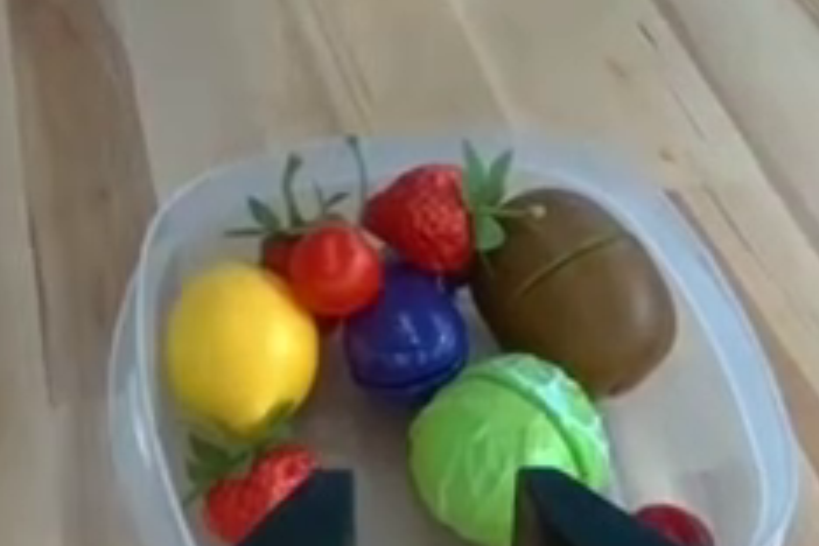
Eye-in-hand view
Let's figure out how wide the yellow lemon at <239, 330> is. [cm] A rough figure will do. approx. 4 cm
Report the depth value at the yellow lemon at <239, 330>. [cm] A rough figure will do. approx. 31 cm
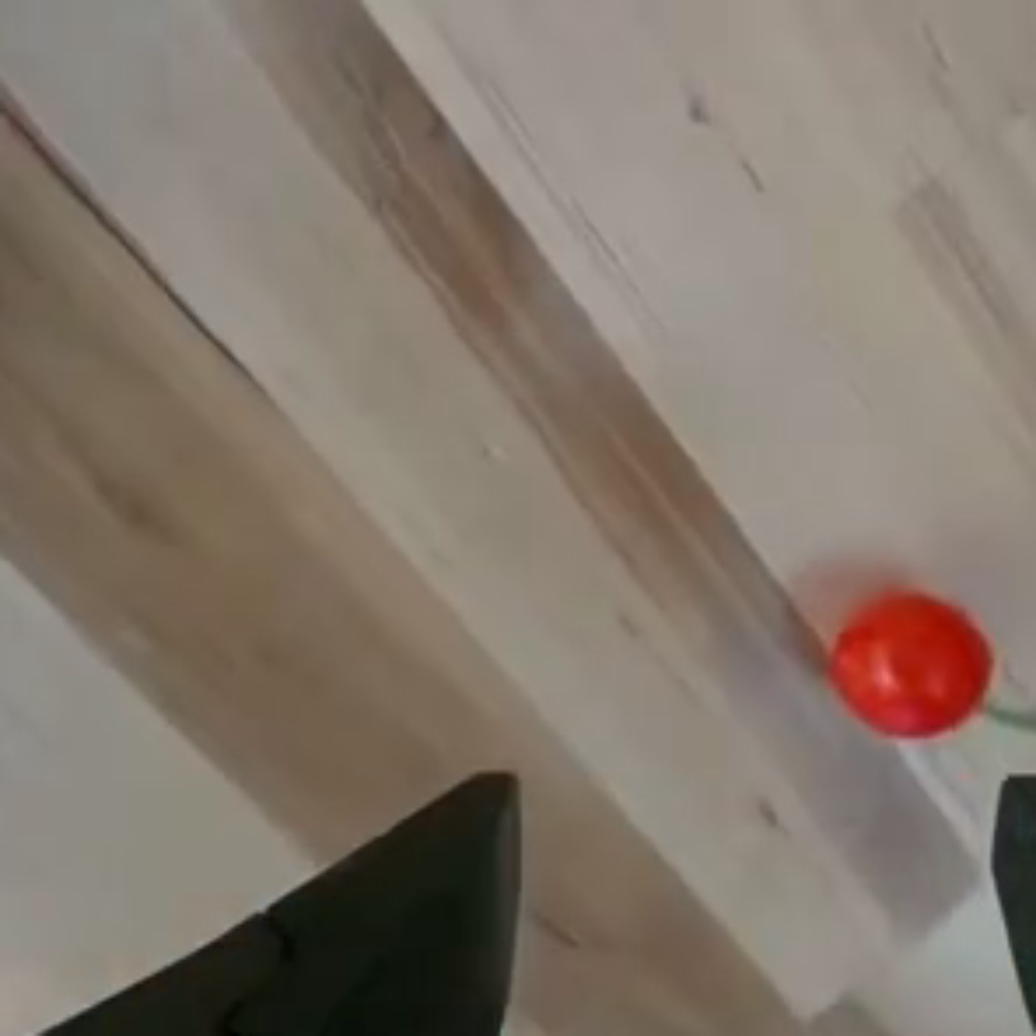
Report the depth value at the red cherry at <908, 663>. [cm] A rough figure will do. approx. 18 cm
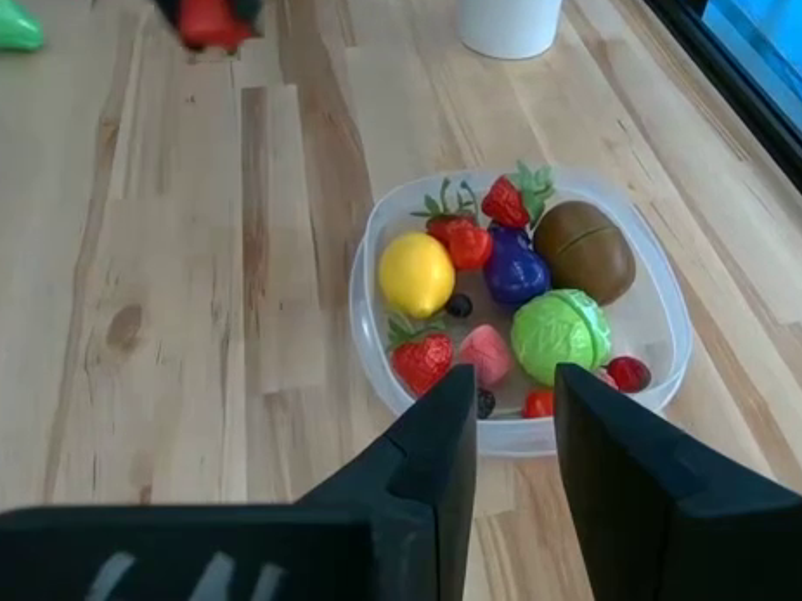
Report the depth value at the green fruit at <560, 326>. [cm] A rough figure will do. approx. 29 cm
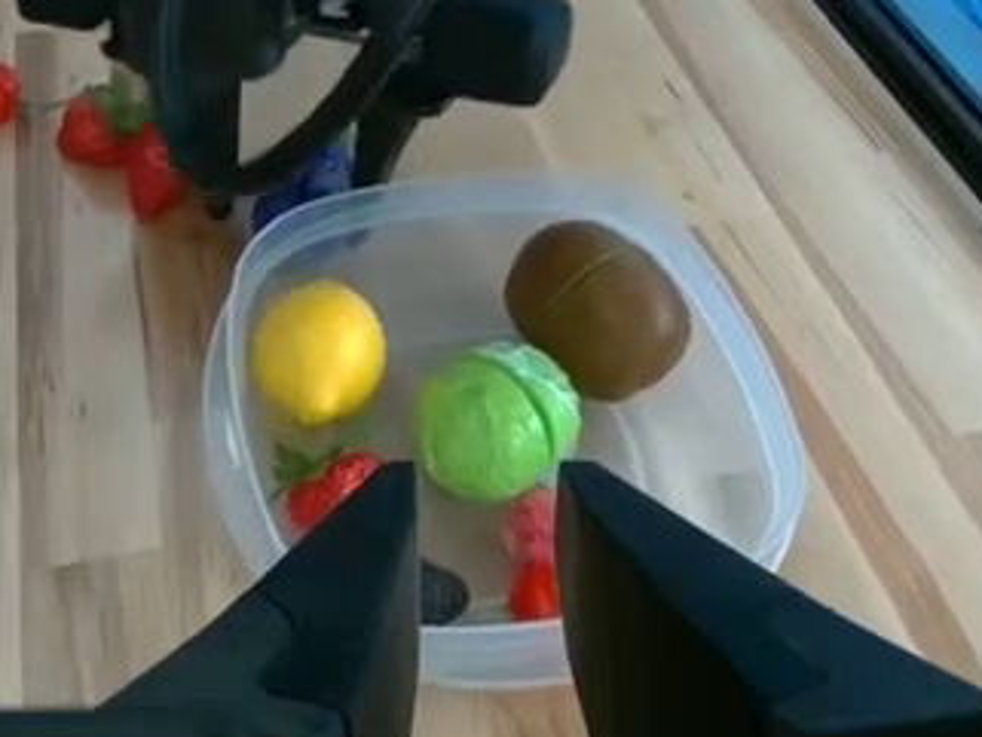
Report the depth value at the yellow lemon at <316, 340>. [cm] A rough figure will do. approx. 31 cm
